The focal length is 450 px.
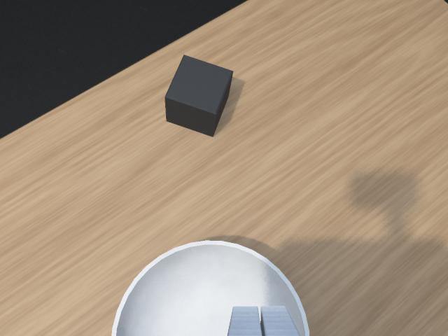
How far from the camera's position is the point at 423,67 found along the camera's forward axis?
0.47m

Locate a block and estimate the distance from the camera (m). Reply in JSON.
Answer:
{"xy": [197, 95], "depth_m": 0.378}

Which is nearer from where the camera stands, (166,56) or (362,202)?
(362,202)

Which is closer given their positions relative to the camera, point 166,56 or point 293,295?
point 293,295

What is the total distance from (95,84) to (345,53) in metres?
0.96

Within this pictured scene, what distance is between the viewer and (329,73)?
0.45 metres

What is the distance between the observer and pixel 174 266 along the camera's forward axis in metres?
0.34

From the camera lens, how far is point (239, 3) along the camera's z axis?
1434 millimetres

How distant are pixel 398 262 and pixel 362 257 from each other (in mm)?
32

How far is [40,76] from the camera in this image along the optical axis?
127.3 centimetres

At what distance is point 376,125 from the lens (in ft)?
1.43

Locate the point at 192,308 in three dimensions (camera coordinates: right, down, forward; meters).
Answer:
(-0.025, 0.111, 0.355)

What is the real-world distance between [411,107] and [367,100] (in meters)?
0.04

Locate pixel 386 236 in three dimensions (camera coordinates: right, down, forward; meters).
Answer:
(0.143, 0.061, 0.395)

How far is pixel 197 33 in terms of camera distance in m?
0.46

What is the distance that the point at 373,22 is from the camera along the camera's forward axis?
48.4cm

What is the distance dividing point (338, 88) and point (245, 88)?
93 mm

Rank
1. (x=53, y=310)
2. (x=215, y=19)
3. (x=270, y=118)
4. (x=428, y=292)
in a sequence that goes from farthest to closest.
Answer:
1. (x=215, y=19)
2. (x=270, y=118)
3. (x=428, y=292)
4. (x=53, y=310)
